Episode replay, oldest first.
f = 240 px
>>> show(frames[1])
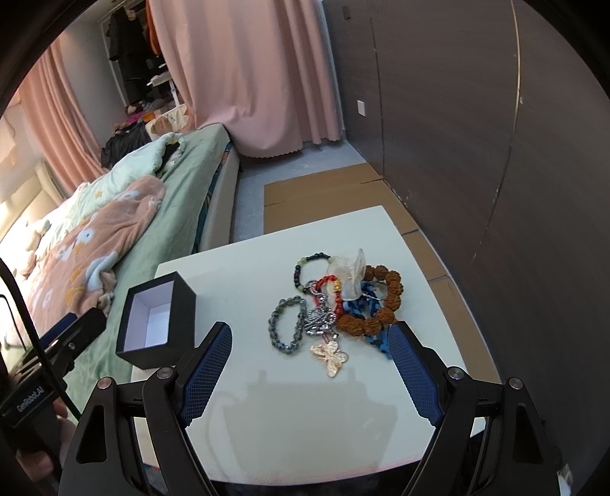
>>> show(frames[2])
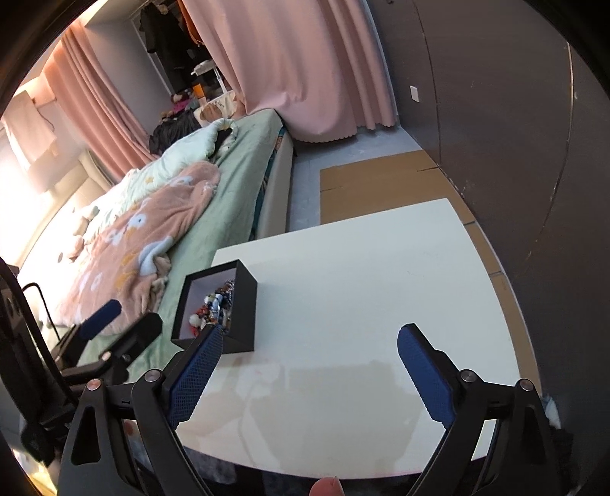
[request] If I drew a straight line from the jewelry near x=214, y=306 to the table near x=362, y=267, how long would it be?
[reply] ~210 millimeters
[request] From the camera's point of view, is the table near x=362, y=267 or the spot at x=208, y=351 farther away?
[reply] The table near x=362, y=267.
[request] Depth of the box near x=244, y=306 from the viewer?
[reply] About 300 millimeters from the camera.
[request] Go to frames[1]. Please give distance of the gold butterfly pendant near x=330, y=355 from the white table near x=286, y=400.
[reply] I'd say 70 millimeters.
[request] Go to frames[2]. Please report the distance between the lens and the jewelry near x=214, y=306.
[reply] 301 millimeters from the camera.
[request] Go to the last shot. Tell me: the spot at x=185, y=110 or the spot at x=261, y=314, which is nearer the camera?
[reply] The nearer one is the spot at x=261, y=314.
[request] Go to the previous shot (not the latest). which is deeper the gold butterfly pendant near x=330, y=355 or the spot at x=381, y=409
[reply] The gold butterfly pendant near x=330, y=355 is deeper.
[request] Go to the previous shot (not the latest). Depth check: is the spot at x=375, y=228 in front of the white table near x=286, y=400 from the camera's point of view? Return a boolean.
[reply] False
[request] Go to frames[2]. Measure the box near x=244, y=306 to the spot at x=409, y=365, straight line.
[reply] About 246 millimeters.
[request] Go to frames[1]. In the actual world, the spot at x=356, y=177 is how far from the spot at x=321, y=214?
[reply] I'd say 378 millimeters.
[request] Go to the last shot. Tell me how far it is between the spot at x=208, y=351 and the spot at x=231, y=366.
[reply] Best guess: 224 millimeters.
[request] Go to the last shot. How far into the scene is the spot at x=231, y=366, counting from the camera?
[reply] Roughly 284 millimeters from the viewpoint.
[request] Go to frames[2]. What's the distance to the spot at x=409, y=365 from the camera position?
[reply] Estimated at 92 millimeters.
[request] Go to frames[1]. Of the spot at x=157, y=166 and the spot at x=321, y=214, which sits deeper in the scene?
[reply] The spot at x=321, y=214 is the more distant one.
